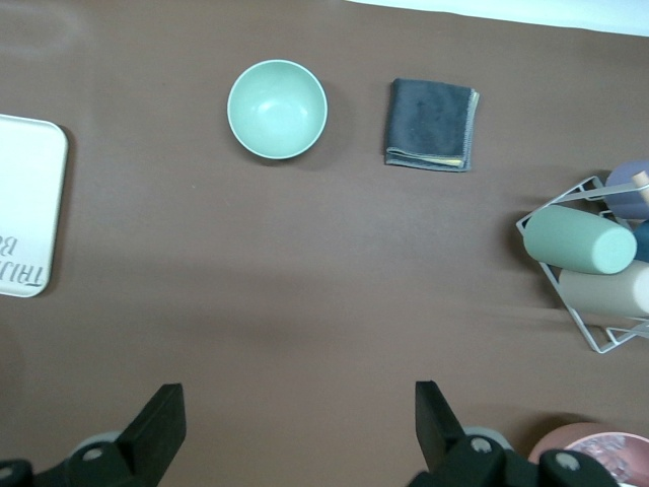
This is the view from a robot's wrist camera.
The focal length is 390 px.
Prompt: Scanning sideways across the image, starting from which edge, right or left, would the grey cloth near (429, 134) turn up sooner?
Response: Right

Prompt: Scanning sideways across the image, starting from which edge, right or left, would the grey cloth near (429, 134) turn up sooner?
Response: Right

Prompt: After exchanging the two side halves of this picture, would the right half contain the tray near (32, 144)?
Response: Yes

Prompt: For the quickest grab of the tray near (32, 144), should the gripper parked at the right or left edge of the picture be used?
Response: Left

